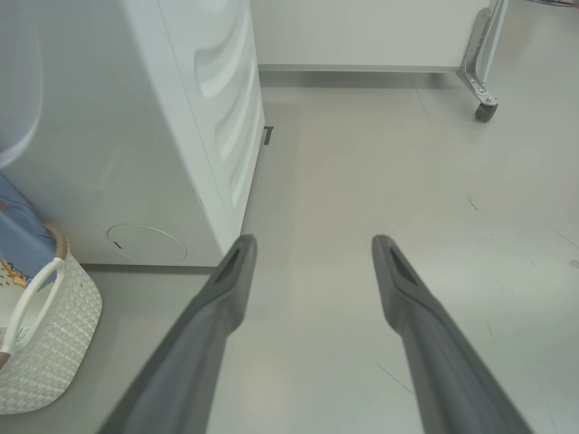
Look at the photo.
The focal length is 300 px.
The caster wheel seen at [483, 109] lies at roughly 76 centimetres from the camera.
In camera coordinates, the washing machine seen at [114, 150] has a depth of 31 centimetres.
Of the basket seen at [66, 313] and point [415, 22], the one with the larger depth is point [415, 22].
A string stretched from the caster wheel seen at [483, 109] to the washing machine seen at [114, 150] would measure 85 centimetres.
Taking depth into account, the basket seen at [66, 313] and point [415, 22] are 95 centimetres apart.
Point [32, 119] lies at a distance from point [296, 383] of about 41 centimetres.
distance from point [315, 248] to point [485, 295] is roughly 28 centimetres
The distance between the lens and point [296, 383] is 37 centimetres.
